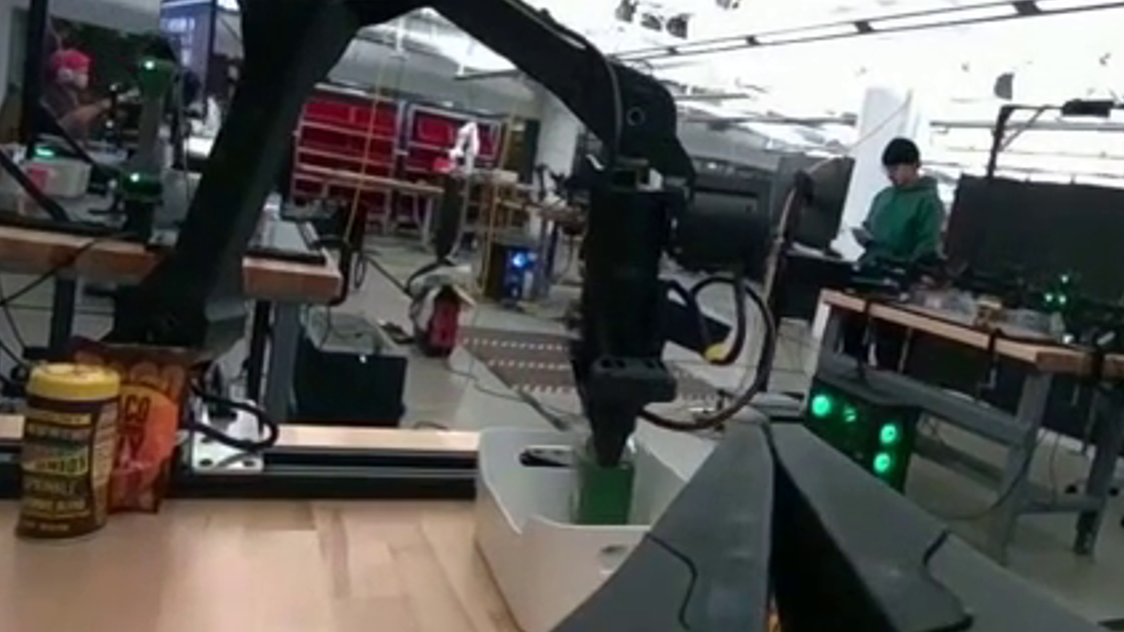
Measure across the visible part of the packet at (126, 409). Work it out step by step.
True size ~ 11.7 cm
Edges: (116, 511), (133, 346)
Size in the image = sqrt((133 - 116)**2 + (511 - 346)**2) = 166 px
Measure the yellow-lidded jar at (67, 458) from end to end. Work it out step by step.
True size ~ 11.2 cm
Edges: (63, 536), (74, 363)
Size in the image = sqrt((74 - 63)**2 + (536 - 363)**2) = 173 px
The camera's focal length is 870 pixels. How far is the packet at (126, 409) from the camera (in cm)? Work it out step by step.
Depth = focal length * true size / size in the image = 870 * 11.7 / 166 = 61.3 cm
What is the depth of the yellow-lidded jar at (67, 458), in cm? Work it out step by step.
Depth = focal length * true size / size in the image = 870 * 11.2 / 173 = 56.3 cm
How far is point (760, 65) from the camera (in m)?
5.79
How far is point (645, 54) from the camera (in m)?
5.89
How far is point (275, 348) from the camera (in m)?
2.04
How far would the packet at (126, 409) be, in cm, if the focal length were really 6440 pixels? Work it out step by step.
Depth = focal length * true size / size in the image = 6440 * 11.7 / 166 = 453.9 cm
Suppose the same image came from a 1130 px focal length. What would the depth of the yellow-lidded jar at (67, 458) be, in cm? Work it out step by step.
Depth = focal length * true size / size in the image = 1130 * 11.2 / 173 = 73.2 cm
